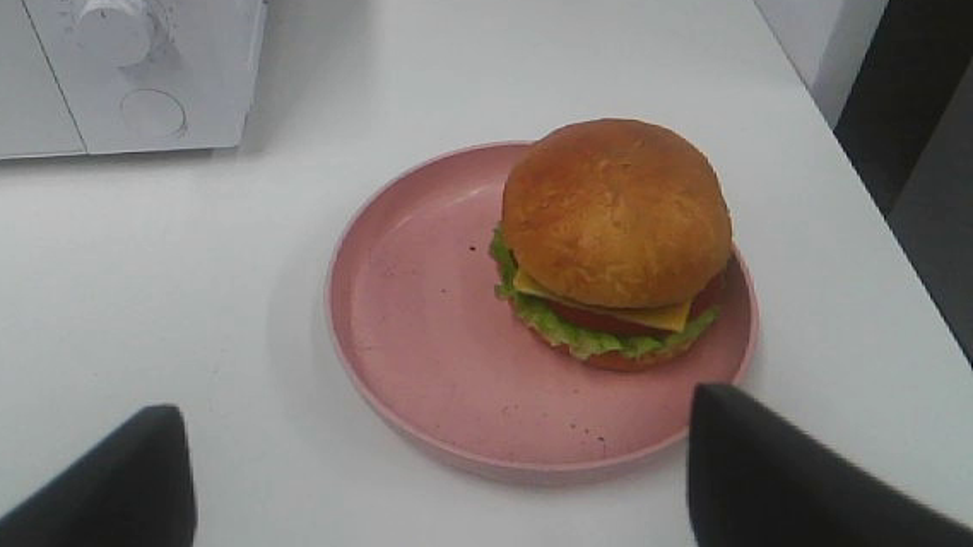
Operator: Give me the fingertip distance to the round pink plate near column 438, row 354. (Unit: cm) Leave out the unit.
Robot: 27.9
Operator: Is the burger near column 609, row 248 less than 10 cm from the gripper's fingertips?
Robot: No
